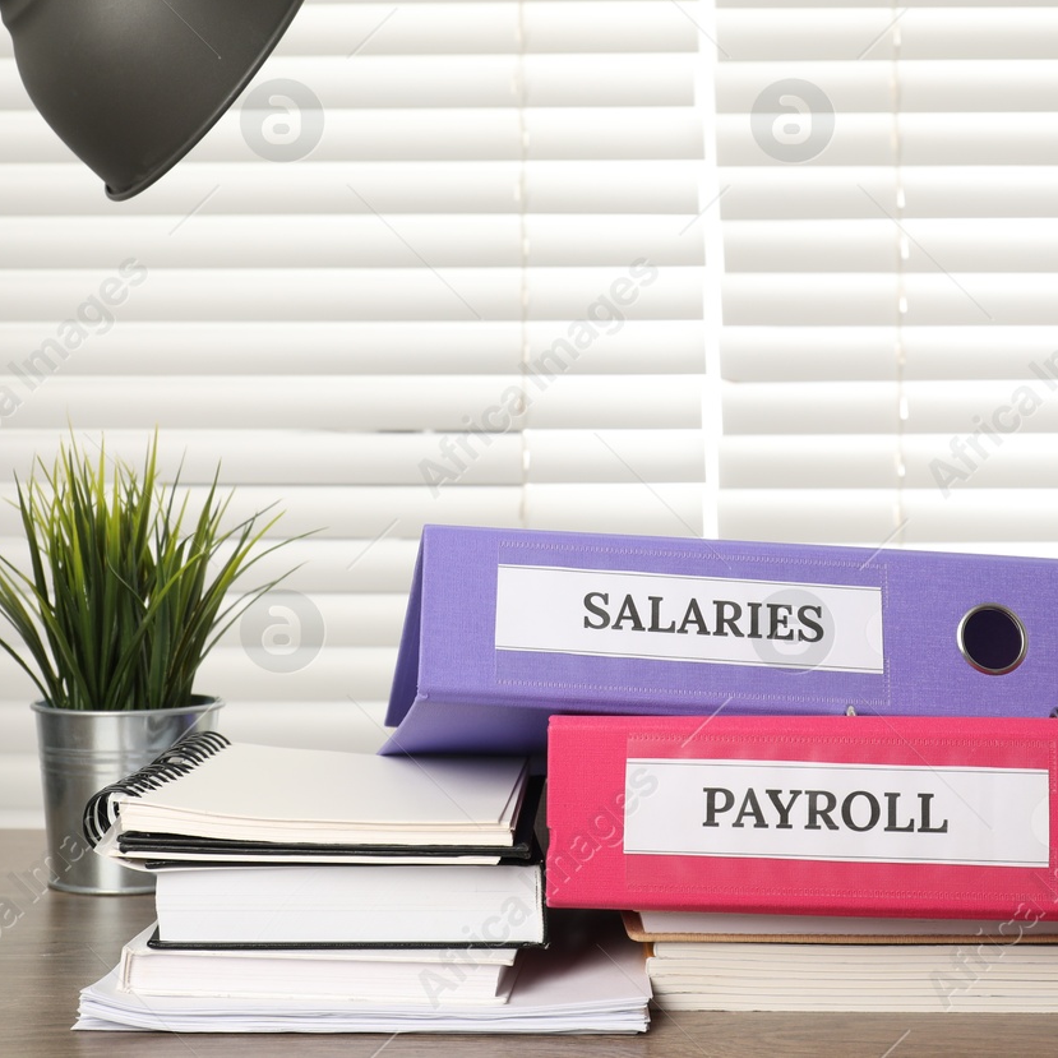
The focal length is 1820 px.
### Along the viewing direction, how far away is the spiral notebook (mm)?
671 millimeters

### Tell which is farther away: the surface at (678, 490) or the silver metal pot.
the surface at (678, 490)

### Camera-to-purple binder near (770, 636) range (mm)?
698 millimeters

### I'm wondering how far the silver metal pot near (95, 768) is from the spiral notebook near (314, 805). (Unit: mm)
211 millimeters

